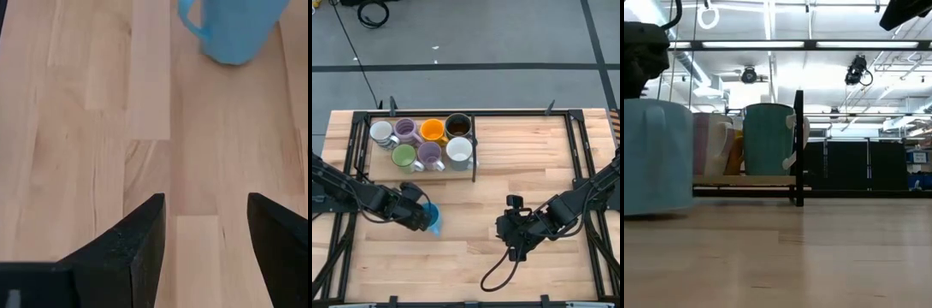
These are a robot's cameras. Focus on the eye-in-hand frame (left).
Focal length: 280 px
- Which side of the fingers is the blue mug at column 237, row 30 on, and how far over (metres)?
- right 0.040m
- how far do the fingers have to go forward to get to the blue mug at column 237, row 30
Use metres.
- 0.192m
